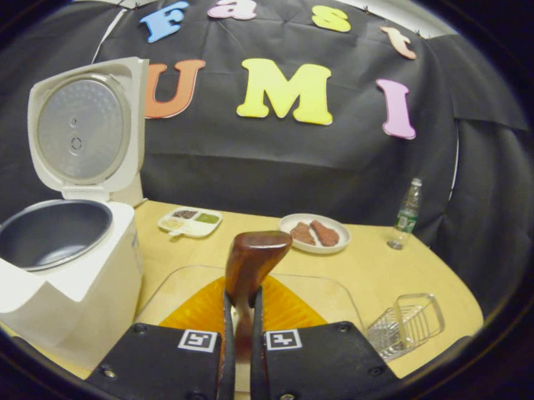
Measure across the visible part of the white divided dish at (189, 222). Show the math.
Actual size ≈ 17.8 cm
Edge pixels: (159, 220), (219, 225)
Apparent size = √((219 − 159)² + (225 − 220)²) = 60 px
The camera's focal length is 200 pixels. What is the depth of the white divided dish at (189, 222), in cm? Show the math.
Distance = focal length × actual size / apparent size = 200 × 17.8 / 60 = 59.3 cm
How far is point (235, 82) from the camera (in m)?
0.627
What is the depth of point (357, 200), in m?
0.700
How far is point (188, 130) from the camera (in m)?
0.691
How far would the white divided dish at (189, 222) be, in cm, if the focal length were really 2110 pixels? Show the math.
Distance = focal length × actual size / apparent size = 2110 × 17.8 / 60 = 626.0 cm
